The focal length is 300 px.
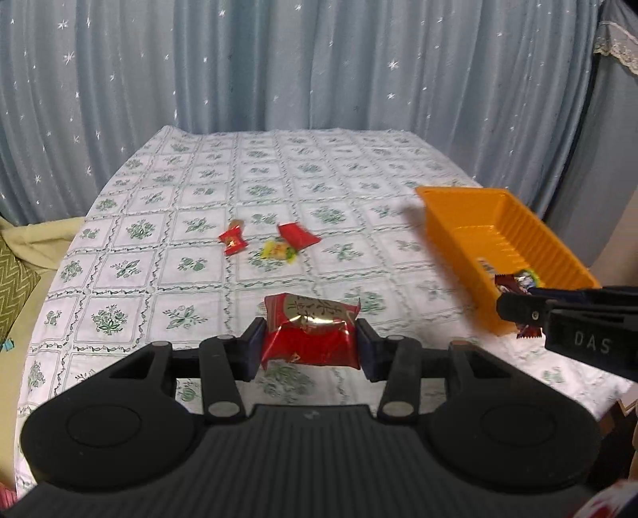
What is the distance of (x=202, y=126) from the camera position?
2.616ft

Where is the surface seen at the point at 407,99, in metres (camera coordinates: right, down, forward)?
(0.306, -0.484, 0.823)

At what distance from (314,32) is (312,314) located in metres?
0.821

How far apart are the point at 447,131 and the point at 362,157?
56.7 centimetres

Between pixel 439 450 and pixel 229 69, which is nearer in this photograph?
pixel 439 450

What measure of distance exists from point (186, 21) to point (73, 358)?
2.705 feet

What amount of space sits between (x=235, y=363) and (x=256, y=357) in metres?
0.022

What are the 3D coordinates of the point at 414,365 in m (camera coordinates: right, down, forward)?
(0.031, 0.034, 0.079)

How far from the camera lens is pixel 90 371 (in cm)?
23.8

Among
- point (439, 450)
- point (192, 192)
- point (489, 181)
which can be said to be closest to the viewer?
point (439, 450)

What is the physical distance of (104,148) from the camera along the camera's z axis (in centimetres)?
73.6

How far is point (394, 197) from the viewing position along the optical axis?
1.749 feet

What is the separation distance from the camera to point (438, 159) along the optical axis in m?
0.702

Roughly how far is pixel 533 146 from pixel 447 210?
1.068 metres

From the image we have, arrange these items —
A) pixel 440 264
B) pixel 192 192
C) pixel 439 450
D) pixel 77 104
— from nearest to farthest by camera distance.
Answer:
1. pixel 439 450
2. pixel 440 264
3. pixel 192 192
4. pixel 77 104

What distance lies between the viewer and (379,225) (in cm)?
46.3

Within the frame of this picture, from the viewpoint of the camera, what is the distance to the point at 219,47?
2.158ft

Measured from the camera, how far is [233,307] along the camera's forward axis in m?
0.328

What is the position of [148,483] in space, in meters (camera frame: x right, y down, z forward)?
(-0.029, 0.041, 0.034)

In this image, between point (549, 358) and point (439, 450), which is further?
point (549, 358)

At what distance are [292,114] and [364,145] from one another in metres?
0.235

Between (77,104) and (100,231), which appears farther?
(77,104)

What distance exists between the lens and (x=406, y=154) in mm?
702
